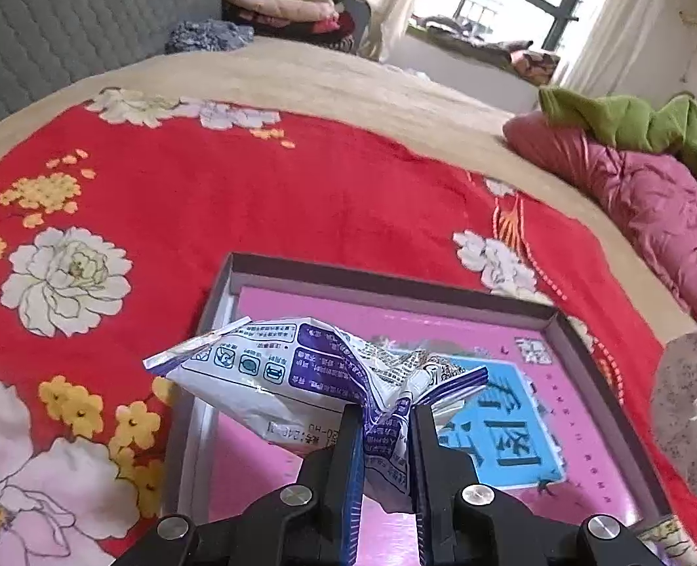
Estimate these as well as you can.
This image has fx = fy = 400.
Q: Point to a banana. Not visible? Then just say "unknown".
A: unknown
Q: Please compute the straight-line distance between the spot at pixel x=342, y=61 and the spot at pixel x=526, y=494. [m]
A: 1.458
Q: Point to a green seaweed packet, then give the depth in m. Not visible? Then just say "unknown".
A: unknown
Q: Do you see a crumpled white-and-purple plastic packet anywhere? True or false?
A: True.
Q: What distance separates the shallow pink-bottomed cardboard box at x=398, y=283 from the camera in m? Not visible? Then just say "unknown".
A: 0.326
